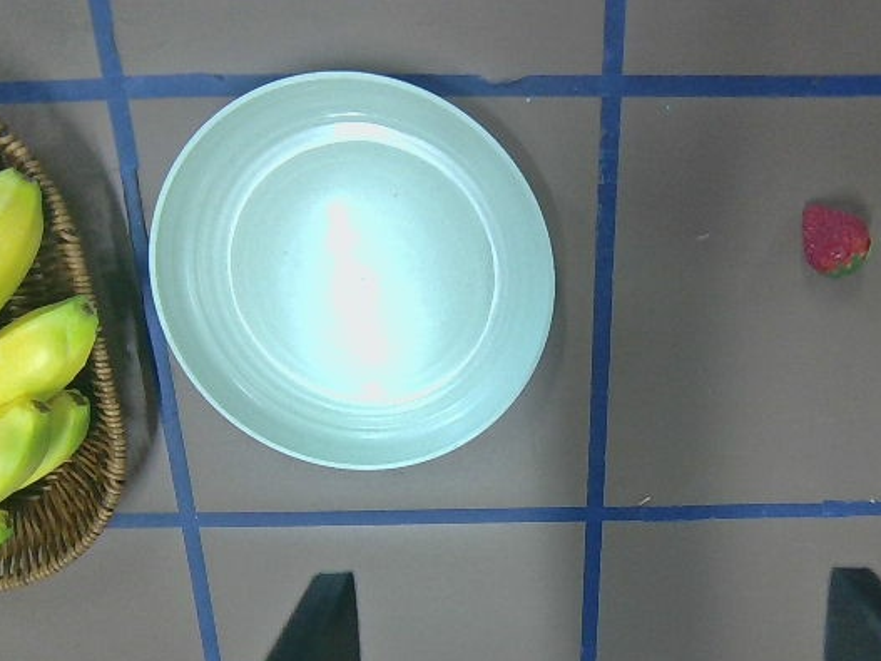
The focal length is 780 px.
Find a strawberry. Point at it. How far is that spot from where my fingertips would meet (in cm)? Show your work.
Where the fingertips would meet: pixel (591, 586), depth ≈ 15.9 cm
Strawberry: pixel (835, 240), depth ≈ 38.4 cm
Forward = object depth − fingertip depth = 38.4 − 15.9 = 22.5 cm
Right of the fingertips ≈ 13.6 cm
Down from the fingertips ≈ -11.5 cm
Total distance = √(forward² + right² + down²) = √(22.5² + 13.6² + (-11.5)²) = 28.7 cm
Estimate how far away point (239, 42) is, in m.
0.367
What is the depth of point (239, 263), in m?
0.396
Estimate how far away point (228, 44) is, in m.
0.367
